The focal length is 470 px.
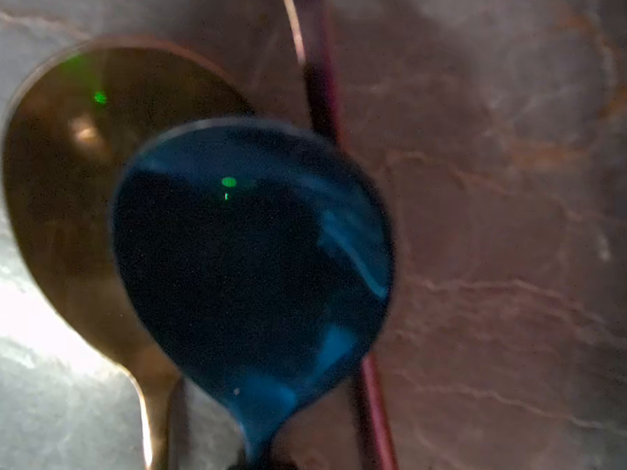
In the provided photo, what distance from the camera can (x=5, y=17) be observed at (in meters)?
0.07

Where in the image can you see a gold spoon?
(69, 195)

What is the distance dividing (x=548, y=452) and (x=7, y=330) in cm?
11.0

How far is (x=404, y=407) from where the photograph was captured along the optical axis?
0.10 meters

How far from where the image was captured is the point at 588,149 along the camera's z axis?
85 mm

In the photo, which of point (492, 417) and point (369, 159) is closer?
point (369, 159)

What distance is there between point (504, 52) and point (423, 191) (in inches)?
0.92

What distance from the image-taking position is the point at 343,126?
0.08 metres

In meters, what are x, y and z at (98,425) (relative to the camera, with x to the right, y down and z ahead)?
(-0.043, 0.035, 0.089)

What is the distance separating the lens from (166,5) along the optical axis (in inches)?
2.69

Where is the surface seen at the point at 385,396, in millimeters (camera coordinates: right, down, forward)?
(14, 29, 95)

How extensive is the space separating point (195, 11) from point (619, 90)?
2.71 inches

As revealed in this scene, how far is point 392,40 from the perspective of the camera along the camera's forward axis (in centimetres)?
7.5

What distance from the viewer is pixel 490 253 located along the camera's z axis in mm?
89

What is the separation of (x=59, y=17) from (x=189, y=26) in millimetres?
20

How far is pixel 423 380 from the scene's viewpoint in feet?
0.31
